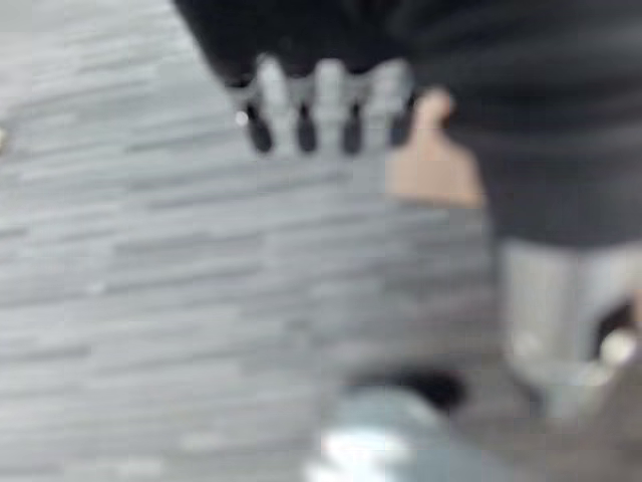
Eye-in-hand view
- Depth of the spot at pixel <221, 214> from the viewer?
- ~61.9 centimetres
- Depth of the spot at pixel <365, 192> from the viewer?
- ~60.0 centimetres
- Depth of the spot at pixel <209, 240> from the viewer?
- ~60.0 centimetres
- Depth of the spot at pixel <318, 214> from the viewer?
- ~59.4 centimetres
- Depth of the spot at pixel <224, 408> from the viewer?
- ~53.5 centimetres
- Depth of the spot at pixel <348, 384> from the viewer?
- ~52.1 centimetres
